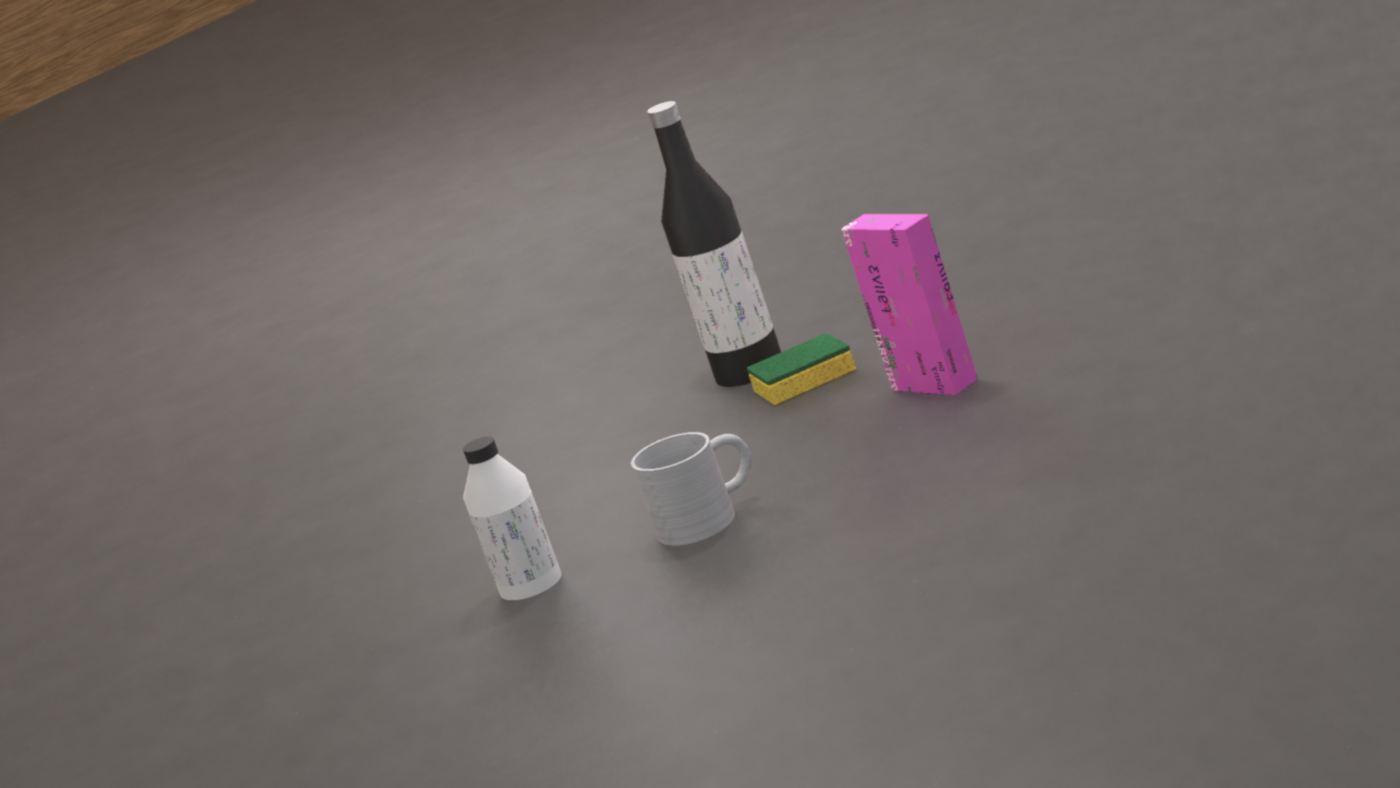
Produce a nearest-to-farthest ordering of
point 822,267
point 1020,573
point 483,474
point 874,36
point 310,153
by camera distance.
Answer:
point 1020,573 → point 483,474 → point 822,267 → point 874,36 → point 310,153

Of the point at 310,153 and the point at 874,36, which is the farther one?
the point at 310,153

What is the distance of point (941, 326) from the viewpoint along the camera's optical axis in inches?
102.24

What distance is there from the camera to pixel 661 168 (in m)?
3.713

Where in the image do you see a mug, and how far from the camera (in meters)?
(688,486), 2.470 meters

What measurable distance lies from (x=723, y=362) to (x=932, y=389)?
0.913 feet

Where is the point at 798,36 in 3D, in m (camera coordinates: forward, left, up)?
(4.165, -0.152, 0.550)

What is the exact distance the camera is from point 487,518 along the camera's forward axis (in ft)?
8.089

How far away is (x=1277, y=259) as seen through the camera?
2.679m

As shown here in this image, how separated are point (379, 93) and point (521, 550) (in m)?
2.410

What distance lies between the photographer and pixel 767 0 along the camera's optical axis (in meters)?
4.464

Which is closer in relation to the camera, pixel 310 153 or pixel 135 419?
pixel 135 419

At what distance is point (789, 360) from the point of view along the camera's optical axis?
2767 mm

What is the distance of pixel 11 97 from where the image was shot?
18.799ft

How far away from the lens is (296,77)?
16.829 feet

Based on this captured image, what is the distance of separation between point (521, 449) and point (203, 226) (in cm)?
154.4

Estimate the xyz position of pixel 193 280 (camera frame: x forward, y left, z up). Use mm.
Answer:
(3958, 741, 166)

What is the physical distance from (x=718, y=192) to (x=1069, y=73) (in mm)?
890

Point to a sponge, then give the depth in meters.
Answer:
[801, 368], 2.741 meters
